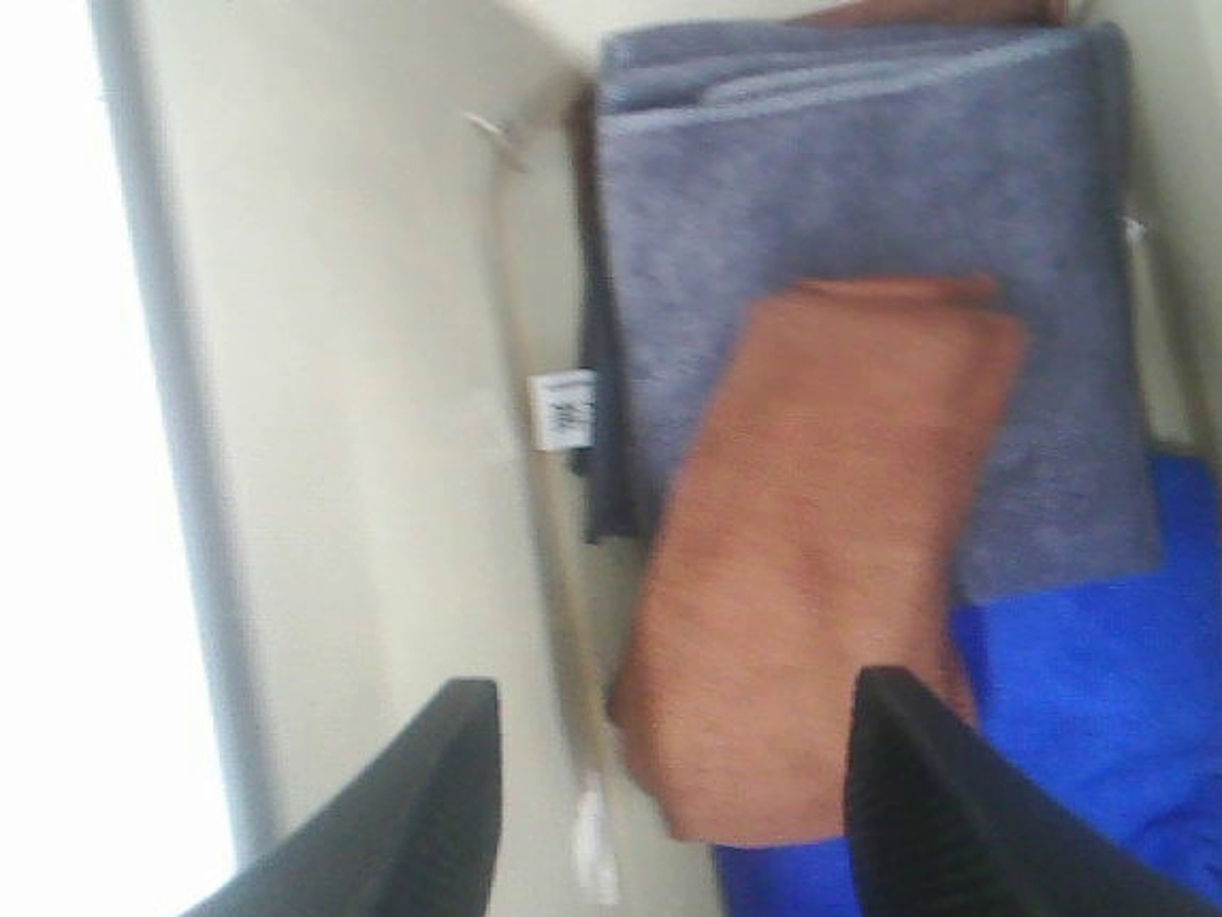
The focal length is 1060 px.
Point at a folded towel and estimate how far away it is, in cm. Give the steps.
Pixel: (824, 515)
Opposite edges: (774, 846), (850, 281)
Size in pixels = √((850 - 774)² + (846 - 281)²) = 570 px
Physical size ≈ 17.5 cm
Depth = focal length × physical size / size in pixels = 1060 × 17.5 / 570 = 32.5 cm
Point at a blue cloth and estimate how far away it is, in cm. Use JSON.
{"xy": [1112, 702], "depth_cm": 34.6}
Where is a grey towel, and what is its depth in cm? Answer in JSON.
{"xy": [837, 169], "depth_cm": 35.5}
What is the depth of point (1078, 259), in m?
0.341
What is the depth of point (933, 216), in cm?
35.1
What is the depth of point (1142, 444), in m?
0.336
